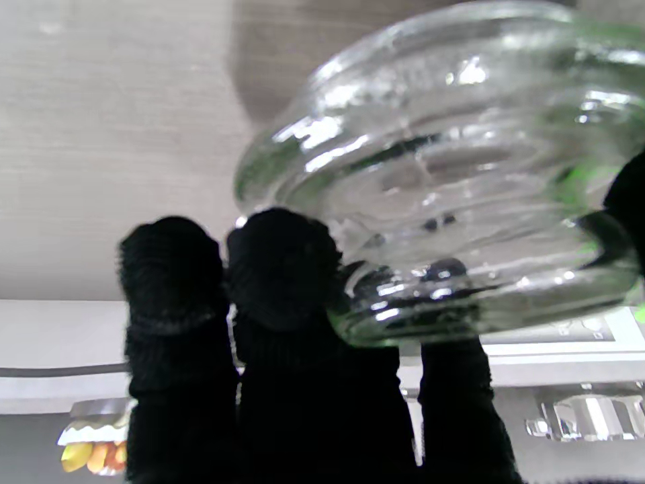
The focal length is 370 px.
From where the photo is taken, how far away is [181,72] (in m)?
0.099

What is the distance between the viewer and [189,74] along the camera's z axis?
0.100 meters

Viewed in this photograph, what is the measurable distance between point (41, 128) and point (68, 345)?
15.79 inches

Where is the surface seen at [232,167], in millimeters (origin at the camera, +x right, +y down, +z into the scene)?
(-34, -29, 145)

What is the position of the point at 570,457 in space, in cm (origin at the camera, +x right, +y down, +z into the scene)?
(27.3, 23.8, 38.5)

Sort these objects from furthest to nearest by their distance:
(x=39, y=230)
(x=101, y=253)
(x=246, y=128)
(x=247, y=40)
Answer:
1. (x=101, y=253)
2. (x=39, y=230)
3. (x=246, y=128)
4. (x=247, y=40)

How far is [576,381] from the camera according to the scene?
41.5cm

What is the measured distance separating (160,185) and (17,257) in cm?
19.1

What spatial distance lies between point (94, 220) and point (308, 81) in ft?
0.533

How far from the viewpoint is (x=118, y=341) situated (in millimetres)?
441

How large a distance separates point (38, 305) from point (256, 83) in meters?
0.487

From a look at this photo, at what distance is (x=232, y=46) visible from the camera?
0.295 feet

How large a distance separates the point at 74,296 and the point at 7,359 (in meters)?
0.106

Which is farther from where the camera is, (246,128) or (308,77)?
(246,128)

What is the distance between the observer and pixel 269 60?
93mm

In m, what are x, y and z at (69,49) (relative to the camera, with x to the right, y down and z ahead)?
(-0.062, -0.047, 0.094)

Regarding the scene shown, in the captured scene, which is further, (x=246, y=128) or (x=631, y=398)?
(x=631, y=398)

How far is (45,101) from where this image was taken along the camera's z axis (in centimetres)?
11.3

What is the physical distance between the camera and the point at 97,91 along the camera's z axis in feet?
0.352

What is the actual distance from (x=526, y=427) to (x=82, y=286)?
496 millimetres

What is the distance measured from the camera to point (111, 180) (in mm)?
159

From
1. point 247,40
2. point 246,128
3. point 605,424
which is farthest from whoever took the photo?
point 605,424

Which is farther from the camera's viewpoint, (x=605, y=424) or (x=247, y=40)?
(x=605, y=424)
